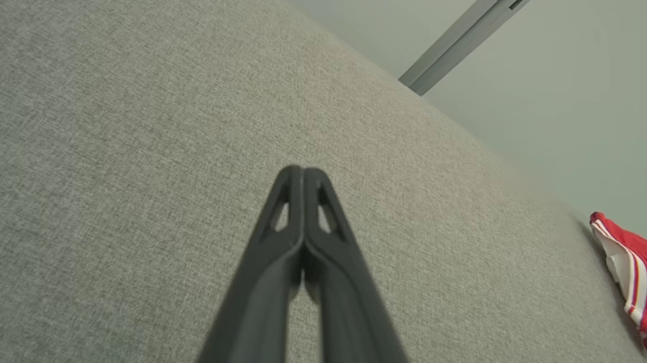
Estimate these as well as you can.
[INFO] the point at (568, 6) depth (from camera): 0.70 m
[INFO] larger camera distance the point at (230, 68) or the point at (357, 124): the point at (357, 124)
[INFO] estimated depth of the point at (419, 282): 0.26 m
